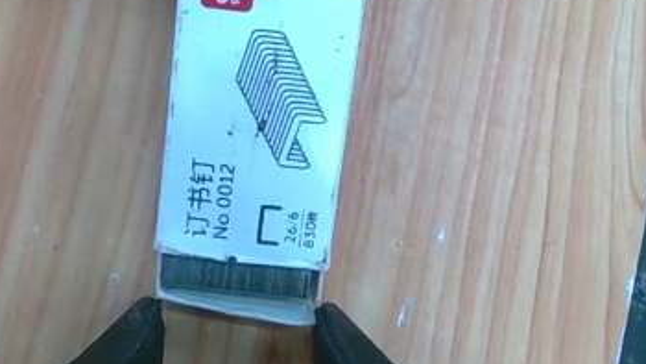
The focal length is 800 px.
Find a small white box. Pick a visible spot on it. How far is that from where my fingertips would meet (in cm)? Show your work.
Where the fingertips would meet: pixel (235, 316), depth ≈ 14.9 cm
Small white box: pixel (266, 50), depth ≈ 13.0 cm
Ahead = object depth - fingertip depth = 13.0 - 14.9 = -1.9 cm
Right of the fingertips ≈ 0.5 cm
Down from the fingertips ≈ -4.5 cm
Distance = sqrt(ahead^2 + right^2 + down^2) = sqrt((-1.9)^2 + 0.5^2 + (-4.5)^2) = 4.9 cm
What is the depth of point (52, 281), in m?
0.153
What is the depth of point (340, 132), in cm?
13.3
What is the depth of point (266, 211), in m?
0.135
